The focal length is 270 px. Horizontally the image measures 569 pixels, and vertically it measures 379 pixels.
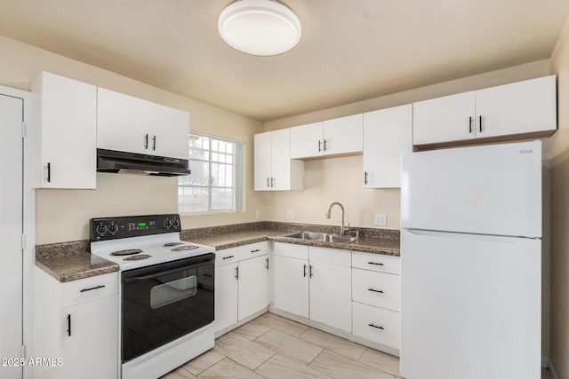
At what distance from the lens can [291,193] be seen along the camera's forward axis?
371 centimetres

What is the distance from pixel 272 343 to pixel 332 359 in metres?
0.56

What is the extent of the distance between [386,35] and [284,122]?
6.94ft

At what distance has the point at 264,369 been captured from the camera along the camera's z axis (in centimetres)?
215

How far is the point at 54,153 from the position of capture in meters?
1.84

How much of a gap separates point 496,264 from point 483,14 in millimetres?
1514

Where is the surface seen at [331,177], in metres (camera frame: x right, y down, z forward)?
(0.57, -0.14, 3.35)

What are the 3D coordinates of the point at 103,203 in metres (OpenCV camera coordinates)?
(-1.55, 0.12, 2.33)

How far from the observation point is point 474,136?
2.16 meters

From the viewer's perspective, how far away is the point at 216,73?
7.88 ft

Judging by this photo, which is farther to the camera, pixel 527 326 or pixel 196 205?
pixel 196 205

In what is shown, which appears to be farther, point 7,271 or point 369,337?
point 369,337

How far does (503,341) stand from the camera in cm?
166

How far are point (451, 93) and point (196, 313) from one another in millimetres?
3010

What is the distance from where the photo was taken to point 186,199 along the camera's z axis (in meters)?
3.04

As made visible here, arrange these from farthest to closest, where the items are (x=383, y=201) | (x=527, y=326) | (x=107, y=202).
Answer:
(x=383, y=201) > (x=107, y=202) > (x=527, y=326)

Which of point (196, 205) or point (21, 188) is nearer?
point (21, 188)

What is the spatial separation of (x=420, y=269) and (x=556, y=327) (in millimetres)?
1057

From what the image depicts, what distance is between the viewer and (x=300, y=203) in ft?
11.8

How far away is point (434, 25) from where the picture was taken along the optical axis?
172 cm

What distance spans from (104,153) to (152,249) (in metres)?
0.87

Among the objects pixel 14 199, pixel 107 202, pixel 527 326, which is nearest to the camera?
pixel 527 326

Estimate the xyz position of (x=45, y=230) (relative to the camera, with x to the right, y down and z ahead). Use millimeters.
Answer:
(-1774, 304, 2023)
